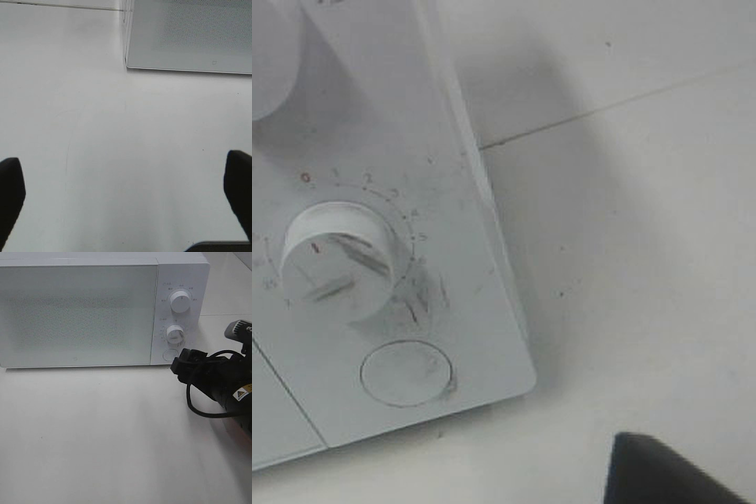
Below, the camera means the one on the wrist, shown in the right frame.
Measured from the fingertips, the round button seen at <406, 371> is 14.7 centimeters away.
